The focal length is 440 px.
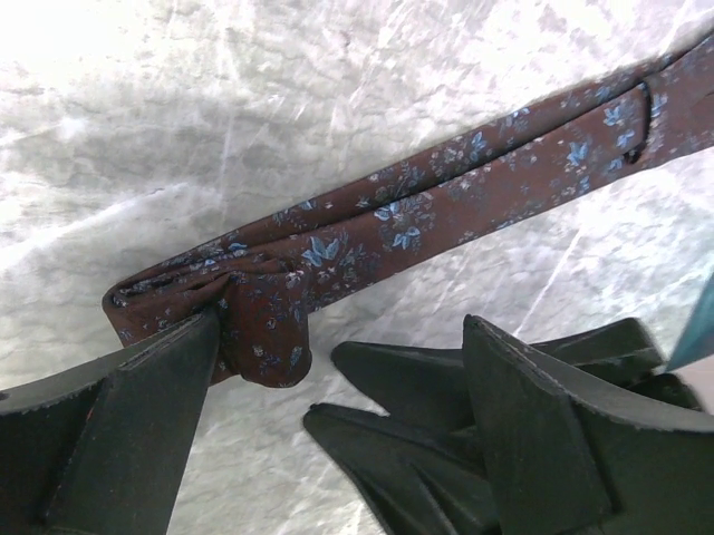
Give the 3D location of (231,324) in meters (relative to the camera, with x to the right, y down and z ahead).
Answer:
(-0.042, 0.019, 0.149)

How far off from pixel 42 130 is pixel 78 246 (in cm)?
3.6

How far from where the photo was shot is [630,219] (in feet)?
0.990

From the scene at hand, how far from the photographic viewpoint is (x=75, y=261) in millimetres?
141

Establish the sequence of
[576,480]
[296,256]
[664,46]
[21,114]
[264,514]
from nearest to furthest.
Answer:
[576,480], [21,114], [296,256], [264,514], [664,46]

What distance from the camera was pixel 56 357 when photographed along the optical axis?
0.484ft

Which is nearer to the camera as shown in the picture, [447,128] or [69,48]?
[69,48]

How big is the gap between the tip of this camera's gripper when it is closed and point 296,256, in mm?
34

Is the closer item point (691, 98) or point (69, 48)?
point (69, 48)

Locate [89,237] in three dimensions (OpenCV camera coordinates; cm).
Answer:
(-8.7, -1.1, 14.1)

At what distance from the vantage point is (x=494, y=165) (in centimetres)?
20.7

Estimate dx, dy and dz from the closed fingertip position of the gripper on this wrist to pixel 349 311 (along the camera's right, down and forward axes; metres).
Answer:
(0.003, 0.002, 0.055)

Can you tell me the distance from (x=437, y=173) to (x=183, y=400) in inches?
5.57

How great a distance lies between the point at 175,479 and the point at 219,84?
123 mm

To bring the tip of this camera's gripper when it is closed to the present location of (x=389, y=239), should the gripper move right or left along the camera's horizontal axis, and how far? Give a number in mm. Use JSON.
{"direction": "right", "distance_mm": 21}

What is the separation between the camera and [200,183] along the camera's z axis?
0.503ft

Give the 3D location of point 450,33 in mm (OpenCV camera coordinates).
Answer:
(40, -101, 184)

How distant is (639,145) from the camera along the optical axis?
256 mm

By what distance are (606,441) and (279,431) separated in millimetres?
168

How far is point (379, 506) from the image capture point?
0.501ft

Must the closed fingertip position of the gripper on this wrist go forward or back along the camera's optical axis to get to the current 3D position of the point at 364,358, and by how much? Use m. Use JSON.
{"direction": "forward", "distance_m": 0.030}

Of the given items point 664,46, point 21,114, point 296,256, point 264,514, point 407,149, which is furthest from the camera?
point 664,46

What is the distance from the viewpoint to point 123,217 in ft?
0.474

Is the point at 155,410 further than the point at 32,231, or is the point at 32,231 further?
the point at 32,231

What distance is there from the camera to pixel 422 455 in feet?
0.456

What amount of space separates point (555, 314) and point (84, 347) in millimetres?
268
